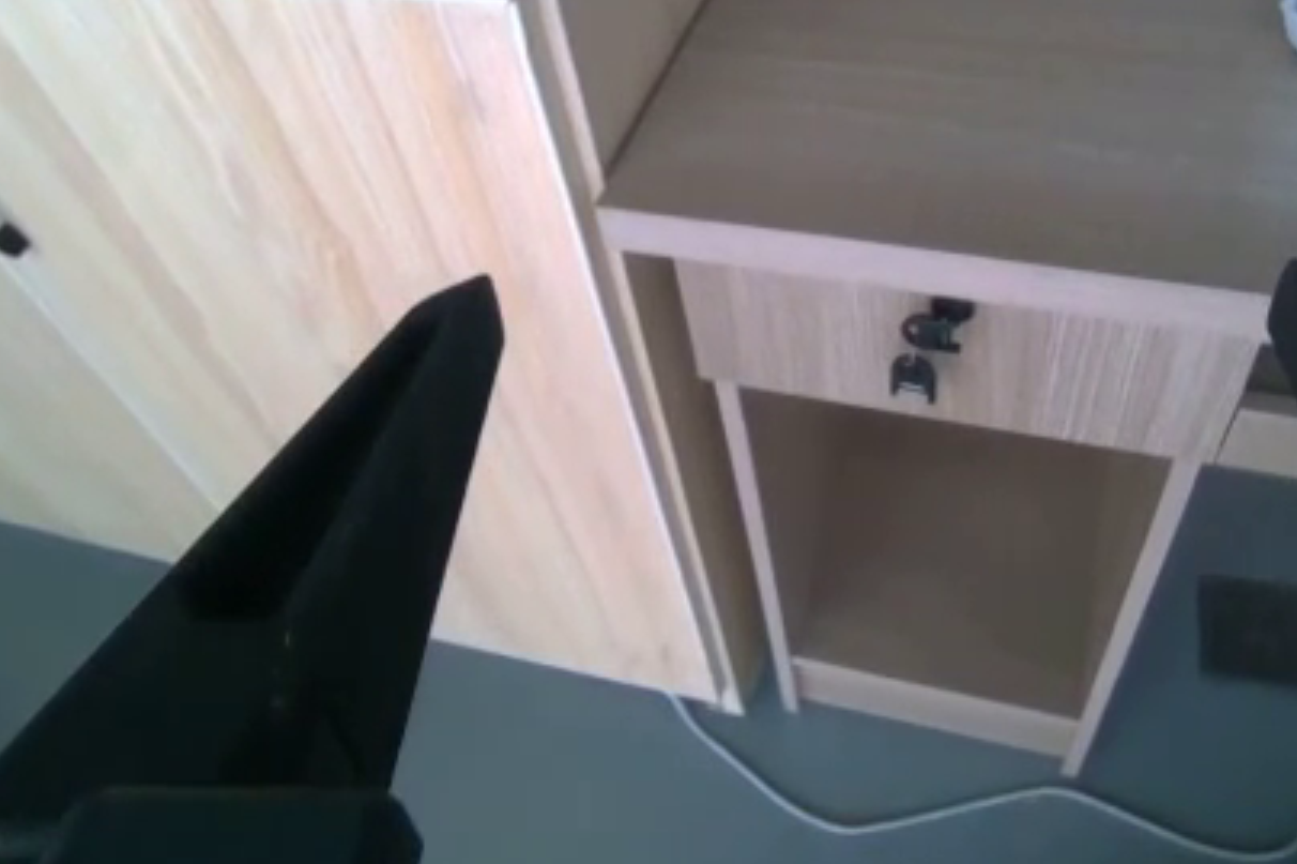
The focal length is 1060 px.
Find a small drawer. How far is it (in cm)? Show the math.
Pixel: (1057, 377)
Edge pixels: (693, 323), (1233, 401)
Size in pixels = √((1233 − 693)² + (401 − 323)²) = 546 px
Real size ≈ 28.1 cm
Distance = focal length × real size / size in pixels = 1060 × 28.1 / 546 = 54.6 cm
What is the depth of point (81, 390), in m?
0.811
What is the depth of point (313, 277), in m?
0.616
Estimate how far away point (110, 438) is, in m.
0.868
